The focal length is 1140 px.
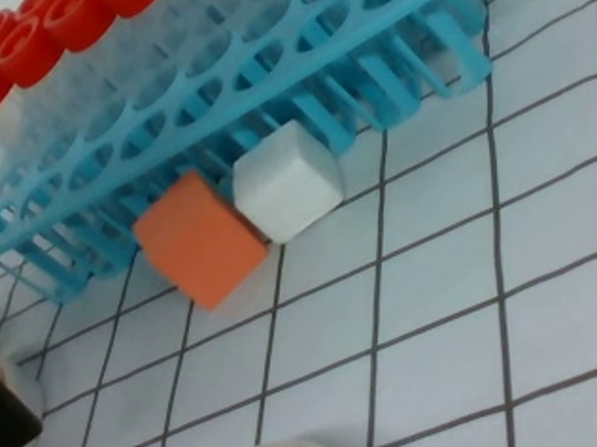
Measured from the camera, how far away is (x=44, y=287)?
530 mm

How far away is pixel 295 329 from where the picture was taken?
0.405 m

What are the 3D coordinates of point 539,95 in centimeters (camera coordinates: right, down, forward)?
(8.4, -4.5, 40.0)

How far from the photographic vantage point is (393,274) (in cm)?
39.0

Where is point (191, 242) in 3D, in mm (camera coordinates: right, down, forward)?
(-40, 7, 432)

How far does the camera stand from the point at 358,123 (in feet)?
1.488

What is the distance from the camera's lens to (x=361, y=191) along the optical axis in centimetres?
43.1

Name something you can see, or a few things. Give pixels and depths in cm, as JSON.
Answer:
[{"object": "rack", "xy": [431, 49], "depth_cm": 44.1}, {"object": "white block", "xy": [288, 182], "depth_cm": 42.5}, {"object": "orange block", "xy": [201, 236], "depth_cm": 43.2}]

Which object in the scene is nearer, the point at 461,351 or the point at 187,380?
the point at 461,351

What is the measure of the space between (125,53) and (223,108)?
58 millimetres

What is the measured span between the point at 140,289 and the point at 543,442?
0.224 metres

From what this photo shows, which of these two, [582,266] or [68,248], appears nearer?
[582,266]

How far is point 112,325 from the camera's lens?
0.487 m

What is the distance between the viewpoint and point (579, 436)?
0.307 meters

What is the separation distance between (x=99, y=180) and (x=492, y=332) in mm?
194

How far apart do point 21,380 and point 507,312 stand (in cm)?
22.8

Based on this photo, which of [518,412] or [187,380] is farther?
[187,380]

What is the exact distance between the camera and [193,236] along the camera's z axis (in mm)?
431
